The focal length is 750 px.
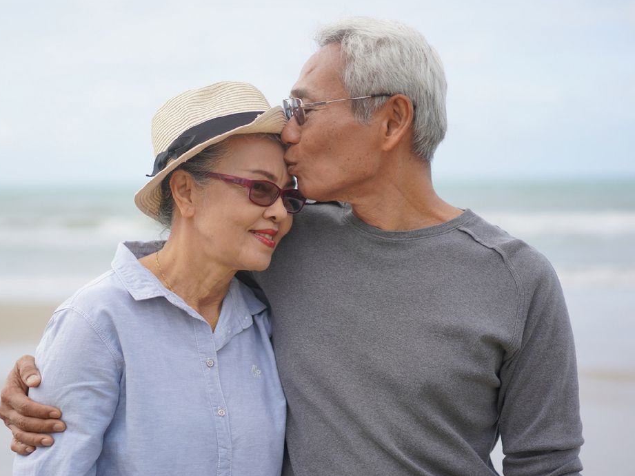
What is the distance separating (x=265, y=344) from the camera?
2.59 m

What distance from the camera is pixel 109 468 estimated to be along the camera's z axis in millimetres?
2212

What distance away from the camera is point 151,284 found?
233 cm

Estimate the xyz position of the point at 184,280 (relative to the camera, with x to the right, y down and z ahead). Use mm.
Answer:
(-432, 136, 2422)

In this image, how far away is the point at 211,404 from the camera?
228 cm

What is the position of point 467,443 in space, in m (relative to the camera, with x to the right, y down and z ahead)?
(0.48, 0.66, 2.40)

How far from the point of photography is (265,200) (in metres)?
2.41

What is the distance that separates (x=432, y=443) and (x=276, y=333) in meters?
0.65

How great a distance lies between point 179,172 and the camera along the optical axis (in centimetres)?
240

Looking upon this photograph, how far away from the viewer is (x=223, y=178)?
236 cm

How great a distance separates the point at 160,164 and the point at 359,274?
29.8 inches

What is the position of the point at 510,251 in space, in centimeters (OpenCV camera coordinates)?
(62, 4, 242)

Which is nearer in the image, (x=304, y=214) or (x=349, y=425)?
(x=349, y=425)

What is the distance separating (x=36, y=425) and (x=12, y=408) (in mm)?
146

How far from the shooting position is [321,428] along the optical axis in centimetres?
242

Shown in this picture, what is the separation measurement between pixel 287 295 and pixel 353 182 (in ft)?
1.53

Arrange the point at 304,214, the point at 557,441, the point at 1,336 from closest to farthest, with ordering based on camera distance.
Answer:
1. the point at 557,441
2. the point at 304,214
3. the point at 1,336

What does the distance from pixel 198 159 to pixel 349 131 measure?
52 centimetres

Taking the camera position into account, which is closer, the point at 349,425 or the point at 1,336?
the point at 349,425

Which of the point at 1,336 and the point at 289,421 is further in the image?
the point at 1,336

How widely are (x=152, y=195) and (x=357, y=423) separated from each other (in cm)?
102

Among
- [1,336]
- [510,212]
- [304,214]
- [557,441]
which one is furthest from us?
[510,212]

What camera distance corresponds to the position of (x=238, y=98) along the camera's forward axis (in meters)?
2.43
